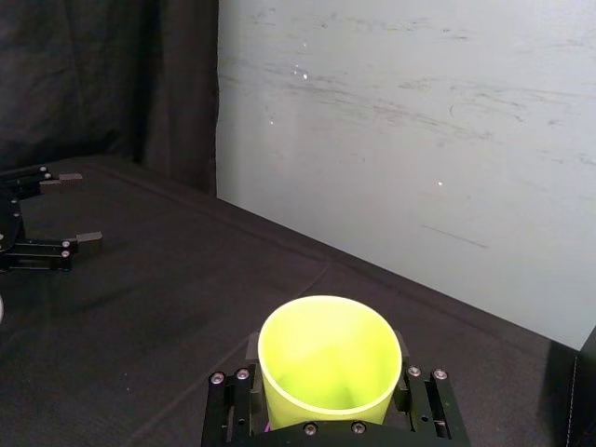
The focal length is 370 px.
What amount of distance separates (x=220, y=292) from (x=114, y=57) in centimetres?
53.6

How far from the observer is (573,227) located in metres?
0.55

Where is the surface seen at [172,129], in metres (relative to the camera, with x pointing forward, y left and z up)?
(0.818, 0.288, 0.223)

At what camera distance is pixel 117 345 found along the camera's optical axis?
0.33m

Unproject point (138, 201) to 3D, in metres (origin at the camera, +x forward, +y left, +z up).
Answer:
(0.583, 0.260, 0.044)

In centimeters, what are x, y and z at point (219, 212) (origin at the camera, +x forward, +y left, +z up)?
(57.4, 12.9, 2.6)

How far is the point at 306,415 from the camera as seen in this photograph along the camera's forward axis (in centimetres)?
13.3

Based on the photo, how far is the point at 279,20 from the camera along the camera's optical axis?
2.412 feet

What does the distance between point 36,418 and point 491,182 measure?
0.64 metres

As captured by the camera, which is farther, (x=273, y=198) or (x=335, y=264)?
(x=273, y=198)

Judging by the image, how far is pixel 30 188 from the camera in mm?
319

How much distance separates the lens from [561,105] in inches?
20.06

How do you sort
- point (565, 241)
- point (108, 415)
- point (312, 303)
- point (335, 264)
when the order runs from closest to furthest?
point (312, 303) → point (108, 415) → point (335, 264) → point (565, 241)

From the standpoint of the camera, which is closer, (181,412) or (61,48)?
(181,412)

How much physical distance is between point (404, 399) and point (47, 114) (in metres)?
0.75

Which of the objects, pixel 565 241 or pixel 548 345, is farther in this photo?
pixel 565 241

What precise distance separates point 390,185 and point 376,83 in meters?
0.19

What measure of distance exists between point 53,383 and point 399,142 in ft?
1.98

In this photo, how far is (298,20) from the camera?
2.330 feet

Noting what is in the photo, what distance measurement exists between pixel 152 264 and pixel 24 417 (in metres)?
0.20

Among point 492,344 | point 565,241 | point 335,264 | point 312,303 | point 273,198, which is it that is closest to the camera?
point 312,303

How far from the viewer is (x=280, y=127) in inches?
32.41

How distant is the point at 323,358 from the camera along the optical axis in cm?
18.1
